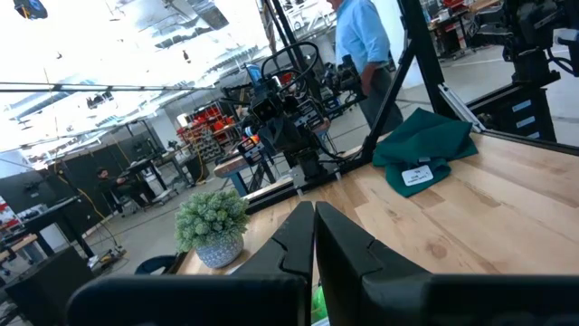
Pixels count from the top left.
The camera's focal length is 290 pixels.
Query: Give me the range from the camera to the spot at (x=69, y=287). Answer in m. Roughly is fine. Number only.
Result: 3.1
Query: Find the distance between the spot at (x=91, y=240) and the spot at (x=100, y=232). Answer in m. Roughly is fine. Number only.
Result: 0.2
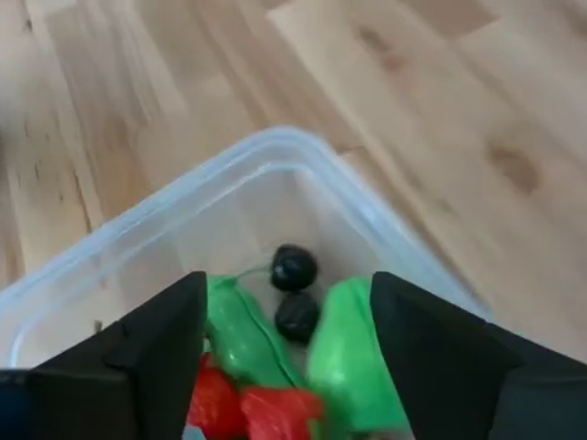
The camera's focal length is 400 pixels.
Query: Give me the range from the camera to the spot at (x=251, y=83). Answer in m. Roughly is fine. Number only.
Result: 0.3
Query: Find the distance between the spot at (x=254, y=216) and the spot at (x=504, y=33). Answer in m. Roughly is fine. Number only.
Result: 0.2
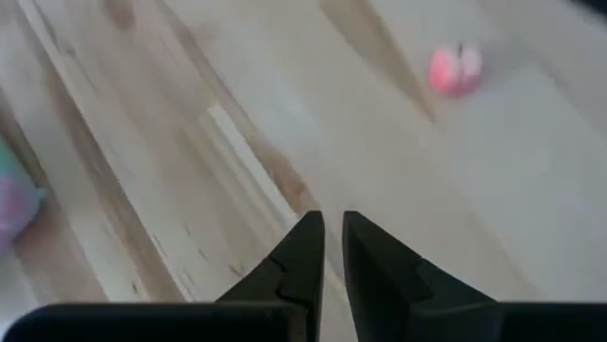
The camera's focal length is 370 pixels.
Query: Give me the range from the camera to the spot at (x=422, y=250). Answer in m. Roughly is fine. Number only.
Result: 0.2
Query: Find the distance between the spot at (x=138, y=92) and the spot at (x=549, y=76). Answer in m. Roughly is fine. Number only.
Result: 0.3
